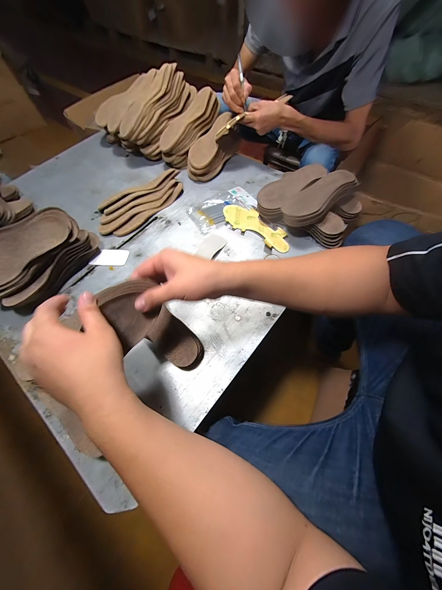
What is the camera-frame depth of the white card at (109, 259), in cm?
58.6
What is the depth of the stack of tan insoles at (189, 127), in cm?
71.8
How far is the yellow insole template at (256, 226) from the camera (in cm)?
60.1
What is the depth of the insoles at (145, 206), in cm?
63.8
